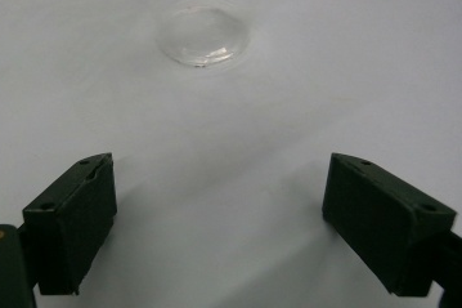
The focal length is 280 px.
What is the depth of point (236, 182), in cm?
11.2
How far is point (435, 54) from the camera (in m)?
0.145
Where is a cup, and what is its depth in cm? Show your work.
Location: (202, 32)
Opposite edges: (157, 32), (249, 32)
Size in pixels = 249 - 157 = 92 px
Actual size ≈ 5.1 cm
Depth = focal length · actual size / size in pixels = 280 · 5.1 / 92 = 15.5 cm
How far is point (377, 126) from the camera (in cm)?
12.4
